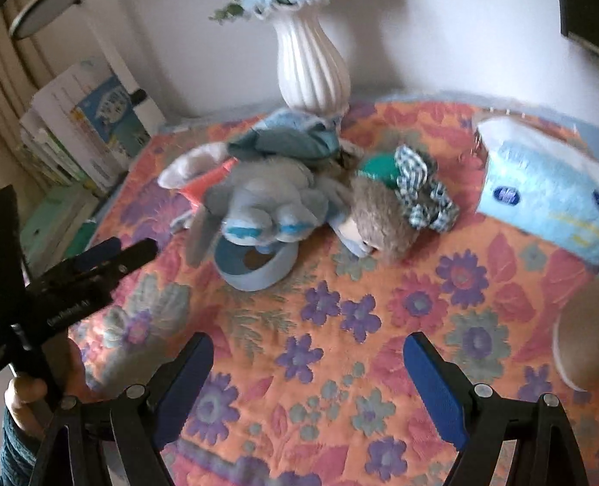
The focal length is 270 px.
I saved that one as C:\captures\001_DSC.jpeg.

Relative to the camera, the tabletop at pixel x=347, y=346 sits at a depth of 155 millimeters.
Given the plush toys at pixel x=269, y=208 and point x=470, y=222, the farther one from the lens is point x=470, y=222.
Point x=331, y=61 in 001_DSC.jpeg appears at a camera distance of 261 millimeters.
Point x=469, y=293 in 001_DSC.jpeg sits 148 millimeters from the camera.
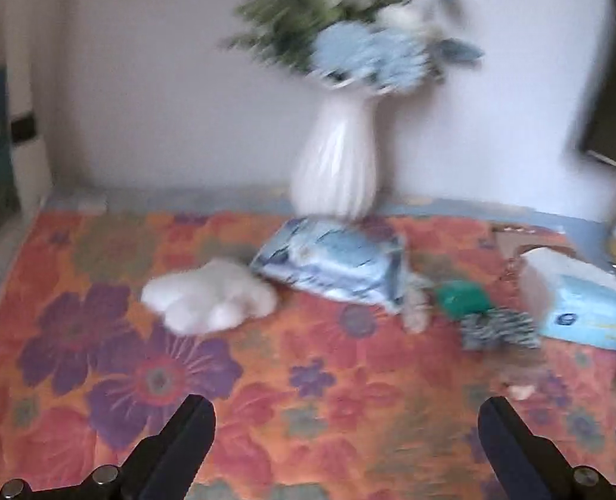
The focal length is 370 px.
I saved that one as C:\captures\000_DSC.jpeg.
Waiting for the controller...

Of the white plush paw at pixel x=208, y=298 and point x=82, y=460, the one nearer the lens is point x=82, y=460.
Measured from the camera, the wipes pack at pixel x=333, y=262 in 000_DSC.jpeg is 295 millimeters away.
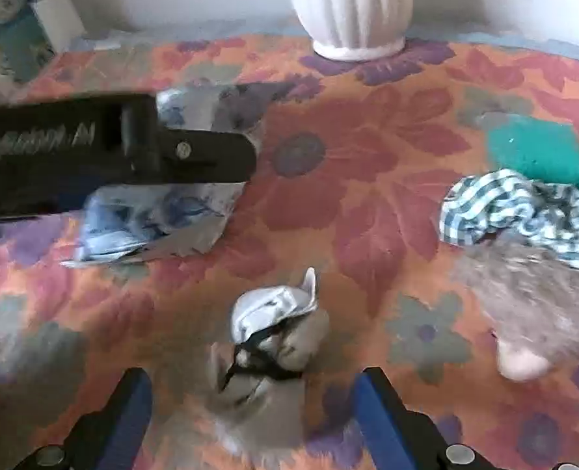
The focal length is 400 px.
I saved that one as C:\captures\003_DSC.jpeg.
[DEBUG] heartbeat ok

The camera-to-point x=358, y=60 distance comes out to 272 millimeters.
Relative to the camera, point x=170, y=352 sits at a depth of 146 millimeters.
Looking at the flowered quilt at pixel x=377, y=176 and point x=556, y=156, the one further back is the flowered quilt at pixel x=377, y=176.
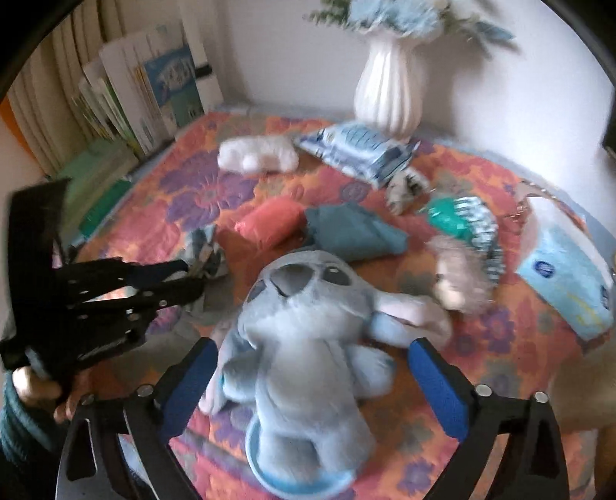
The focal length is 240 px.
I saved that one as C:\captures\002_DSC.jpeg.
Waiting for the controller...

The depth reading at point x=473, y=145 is 287 millimeters.
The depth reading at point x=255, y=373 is 101 millimeters.
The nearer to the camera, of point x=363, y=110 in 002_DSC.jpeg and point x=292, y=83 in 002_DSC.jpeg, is point x=363, y=110 in 002_DSC.jpeg.
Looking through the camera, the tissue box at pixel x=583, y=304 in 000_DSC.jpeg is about 265 millimeters away.
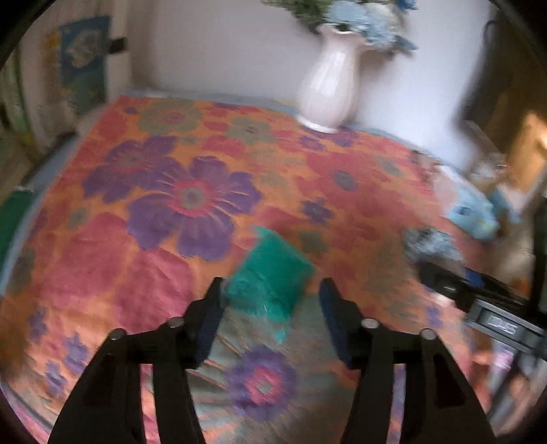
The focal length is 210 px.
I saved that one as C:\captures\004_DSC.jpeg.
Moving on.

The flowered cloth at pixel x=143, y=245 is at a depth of 127 millimeters.
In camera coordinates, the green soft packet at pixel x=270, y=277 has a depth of 115 millimeters.
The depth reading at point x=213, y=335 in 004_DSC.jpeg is 84 millimeters.
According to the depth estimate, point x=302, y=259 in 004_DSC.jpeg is 130 millimeters from the camera.
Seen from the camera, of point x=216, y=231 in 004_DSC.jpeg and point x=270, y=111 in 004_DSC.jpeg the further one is point x=270, y=111 in 004_DSC.jpeg.
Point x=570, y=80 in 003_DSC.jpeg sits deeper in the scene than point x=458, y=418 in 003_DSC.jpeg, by 113 millimeters.
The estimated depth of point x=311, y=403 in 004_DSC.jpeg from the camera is 88 millimeters.
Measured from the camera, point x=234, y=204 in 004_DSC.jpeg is 166 millimeters away.
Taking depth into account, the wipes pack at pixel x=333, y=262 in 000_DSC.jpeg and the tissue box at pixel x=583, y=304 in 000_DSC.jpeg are 236 millimeters apart.
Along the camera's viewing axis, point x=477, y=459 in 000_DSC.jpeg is 196 millimeters out.
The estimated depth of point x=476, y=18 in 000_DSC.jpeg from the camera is 366 millimeters.
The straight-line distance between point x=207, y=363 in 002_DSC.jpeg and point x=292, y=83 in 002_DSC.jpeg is 475 millimeters.
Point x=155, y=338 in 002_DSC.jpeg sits 161 millimeters from the camera.
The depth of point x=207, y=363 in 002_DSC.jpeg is 93 millimeters.
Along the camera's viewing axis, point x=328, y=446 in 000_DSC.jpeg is 201 millimeters out.
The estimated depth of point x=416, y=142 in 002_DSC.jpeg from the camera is 277 millimeters.
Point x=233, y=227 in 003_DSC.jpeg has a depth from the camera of 184 millimeters.
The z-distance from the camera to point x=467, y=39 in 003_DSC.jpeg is 277 millimeters.
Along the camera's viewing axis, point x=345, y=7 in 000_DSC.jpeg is 285 millimeters out.
